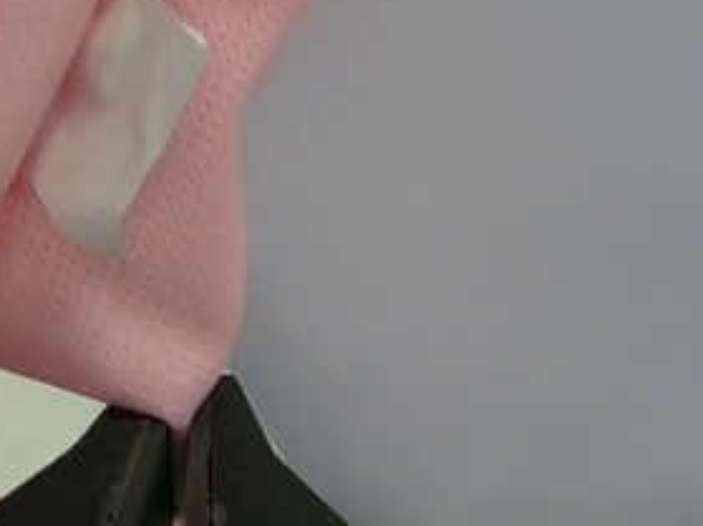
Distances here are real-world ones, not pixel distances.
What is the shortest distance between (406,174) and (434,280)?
0.071 m

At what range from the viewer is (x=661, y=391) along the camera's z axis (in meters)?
0.625

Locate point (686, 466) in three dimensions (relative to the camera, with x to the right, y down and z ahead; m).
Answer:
(0.202, 0.125, 0.629)

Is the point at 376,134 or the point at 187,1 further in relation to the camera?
the point at 376,134

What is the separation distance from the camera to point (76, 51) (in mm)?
115

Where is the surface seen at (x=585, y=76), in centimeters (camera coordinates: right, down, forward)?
(13.7, -11.0, 60.8)

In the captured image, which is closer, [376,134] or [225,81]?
[225,81]

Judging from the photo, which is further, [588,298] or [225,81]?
[588,298]

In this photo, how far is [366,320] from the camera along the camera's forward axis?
2.210ft

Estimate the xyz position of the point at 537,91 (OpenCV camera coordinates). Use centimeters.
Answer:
(11.1, -10.3, 61.7)

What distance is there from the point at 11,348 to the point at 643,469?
1.857ft

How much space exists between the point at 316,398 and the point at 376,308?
81 millimetres

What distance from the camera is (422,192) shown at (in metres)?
0.648

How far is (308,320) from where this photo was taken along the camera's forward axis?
68.6cm

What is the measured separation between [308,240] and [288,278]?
0.101ft

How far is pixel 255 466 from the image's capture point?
101mm

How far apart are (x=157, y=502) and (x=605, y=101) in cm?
55.1

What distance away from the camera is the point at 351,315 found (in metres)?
0.676

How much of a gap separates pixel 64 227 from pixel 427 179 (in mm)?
533

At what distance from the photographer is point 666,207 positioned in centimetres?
60.6

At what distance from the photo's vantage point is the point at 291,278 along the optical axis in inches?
26.89
